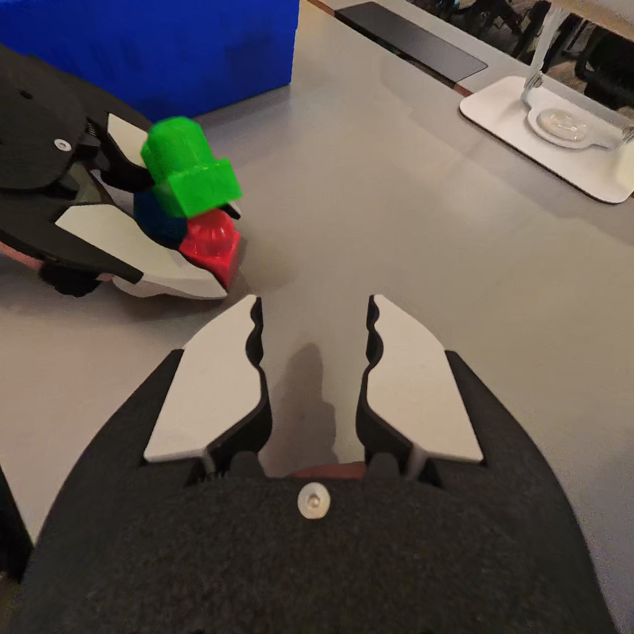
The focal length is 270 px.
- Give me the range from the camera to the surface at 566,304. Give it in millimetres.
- 232 mm.
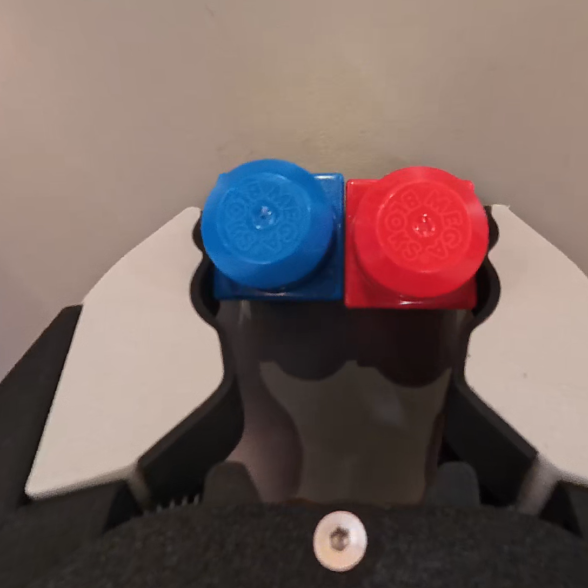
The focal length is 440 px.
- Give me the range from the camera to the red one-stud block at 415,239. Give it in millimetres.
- 81 mm.
